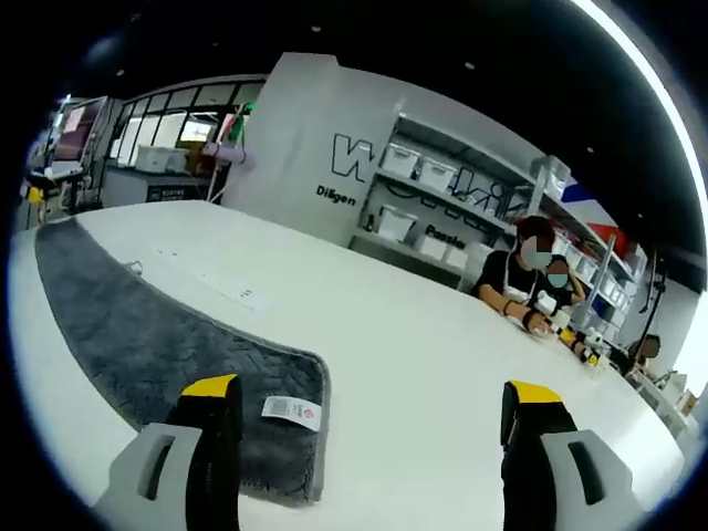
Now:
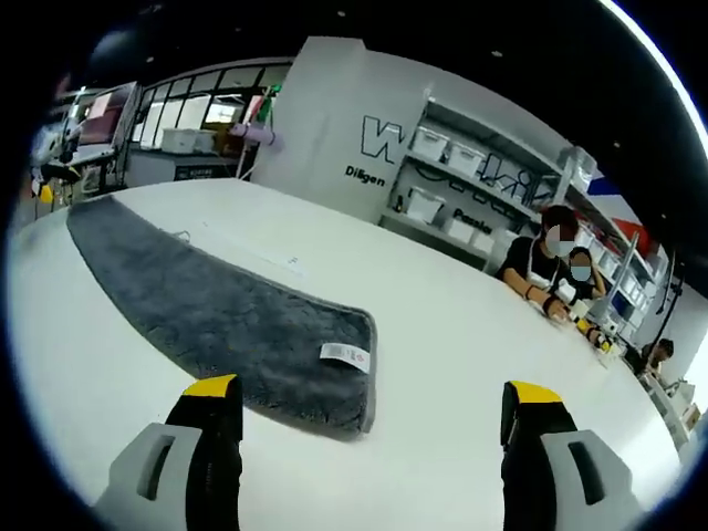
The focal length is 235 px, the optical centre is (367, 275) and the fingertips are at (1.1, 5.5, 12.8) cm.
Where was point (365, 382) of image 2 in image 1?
[313, 443]
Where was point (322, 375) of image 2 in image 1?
[264, 435]
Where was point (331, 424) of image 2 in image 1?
[273, 493]
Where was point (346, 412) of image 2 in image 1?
[289, 481]
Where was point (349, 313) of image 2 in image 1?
[299, 357]
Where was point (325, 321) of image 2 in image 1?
[272, 368]
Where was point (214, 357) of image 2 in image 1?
[149, 411]
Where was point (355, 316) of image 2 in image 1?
[306, 361]
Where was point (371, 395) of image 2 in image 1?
[319, 458]
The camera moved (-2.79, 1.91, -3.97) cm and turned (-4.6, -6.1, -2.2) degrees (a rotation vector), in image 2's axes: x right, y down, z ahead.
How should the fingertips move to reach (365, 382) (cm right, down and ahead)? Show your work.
In image 1: (313, 443)
Lens distortion: too large to triangulate
Estimated depth: about 19.5 cm
Right of the camera: about -0.2 cm
Down from the camera: about 9.5 cm
From the fingertips = (right, down, depth) - fingertips = (-0.2, 9.5, 19.5) - (1.1, 5.5, 12.8) = (-1.3, 4.0, 6.7) cm
Is that point where the fingertips would close? no
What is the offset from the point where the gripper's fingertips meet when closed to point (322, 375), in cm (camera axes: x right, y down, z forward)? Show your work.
In image 1: (264, 435)
Lens distortion: too large to triangulate
Estimated depth: about 19.1 cm
Right of the camera: about -4.0 cm
Down from the camera: about 8.8 cm
From the fingertips = (right, down, depth) - fingertips = (-4.0, 8.8, 19.1) - (1.1, 5.5, 12.8) = (-5.1, 3.3, 6.3) cm
Is that point where the fingertips would close? no
